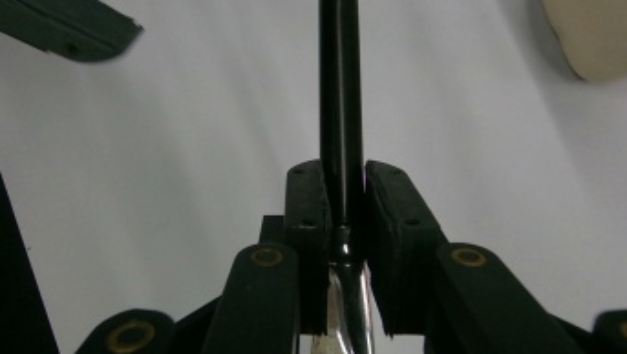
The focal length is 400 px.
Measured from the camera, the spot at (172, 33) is twenty-two centimetres away.
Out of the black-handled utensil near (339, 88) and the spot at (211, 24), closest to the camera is the black-handled utensil near (339, 88).
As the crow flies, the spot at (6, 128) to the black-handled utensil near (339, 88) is twenty-one centimetres.
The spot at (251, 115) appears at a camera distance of twenty-two centimetres.
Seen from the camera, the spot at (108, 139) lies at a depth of twenty-one centimetres.
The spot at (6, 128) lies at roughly twenty-one centimetres from the camera.
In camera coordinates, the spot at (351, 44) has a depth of nine centimetres.
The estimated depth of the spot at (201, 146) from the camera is twenty-one centimetres.
